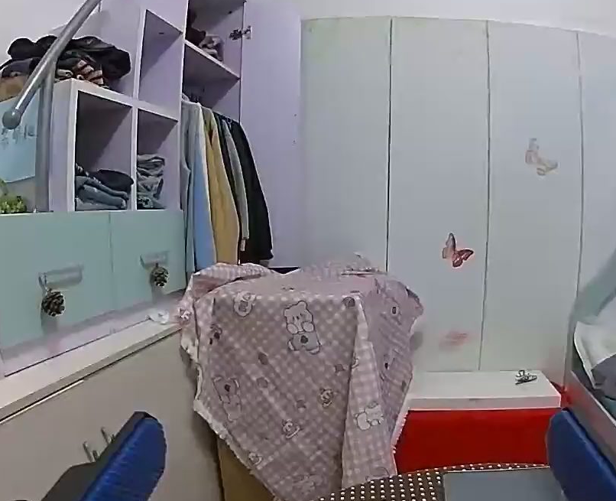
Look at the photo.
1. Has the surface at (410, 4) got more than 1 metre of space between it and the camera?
yes
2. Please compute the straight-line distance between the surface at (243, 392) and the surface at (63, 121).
0.82 metres
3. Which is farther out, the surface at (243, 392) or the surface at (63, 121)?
the surface at (243, 392)
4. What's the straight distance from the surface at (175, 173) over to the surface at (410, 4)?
1.18 metres
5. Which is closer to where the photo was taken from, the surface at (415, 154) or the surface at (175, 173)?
the surface at (175, 173)
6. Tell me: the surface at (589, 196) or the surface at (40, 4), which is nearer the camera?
the surface at (40, 4)
